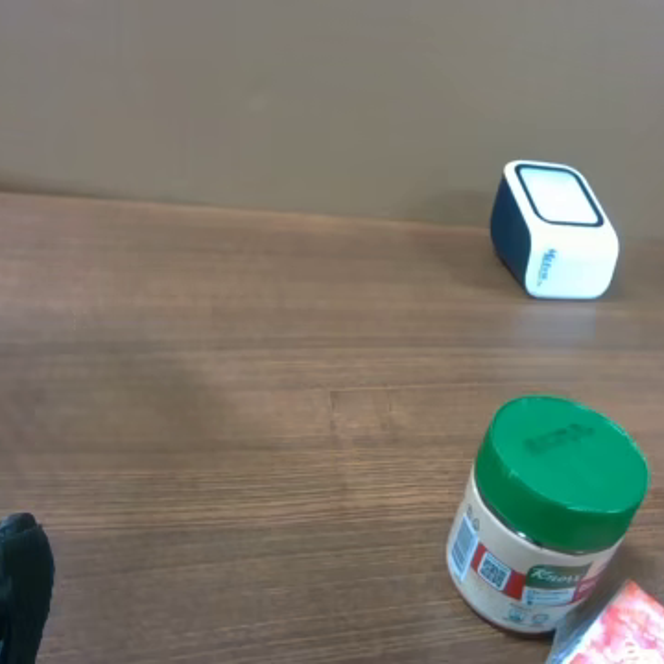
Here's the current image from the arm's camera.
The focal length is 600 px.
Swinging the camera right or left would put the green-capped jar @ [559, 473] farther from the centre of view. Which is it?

left

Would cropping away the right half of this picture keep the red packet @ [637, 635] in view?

no

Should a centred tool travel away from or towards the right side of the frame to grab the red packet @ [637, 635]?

towards

